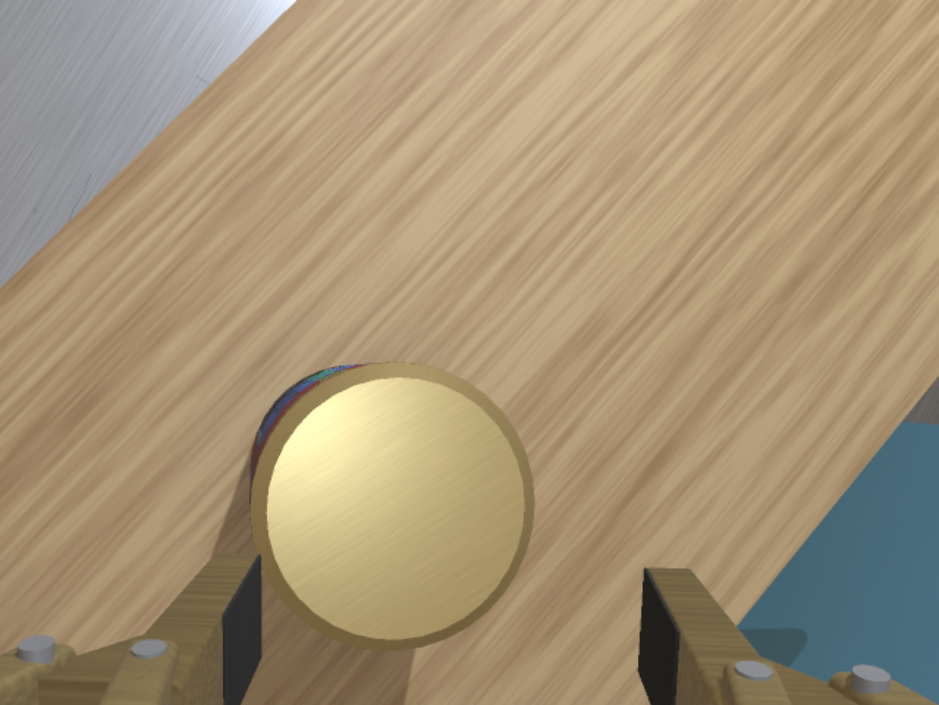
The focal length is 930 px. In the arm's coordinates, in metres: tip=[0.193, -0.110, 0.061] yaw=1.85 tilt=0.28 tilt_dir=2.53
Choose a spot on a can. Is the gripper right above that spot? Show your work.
Can: at (389, 503)
Spot straight below the gripper: (392, 542)
Error right in the image: about -0.001 m
Error up in the image: about 0.010 m
Image right, in the arm's axes = (cos(yaw), sin(yaw)) = (cos(1.85), sin(1.85)) = (-0.276, 0.961)
Image up, in the arm's axes = (-sin(yaw), cos(yaw)) = (-0.961, -0.276)
Move = error right * image right + error up * image up = -0.001 * (-0.276, 0.961) + 0.010 * (-0.961, -0.276) = (-0.009, -0.004) m
New position = tip + move = (0.193, -0.110) + (-0.009, -0.004) = (0.184, -0.114) m
Distance to move = sqrt((-0.009)^2 + (-0.004)^2) = 0.010 m
Lined up (within 0.02 m)? 0.010 < 0.02, so yes
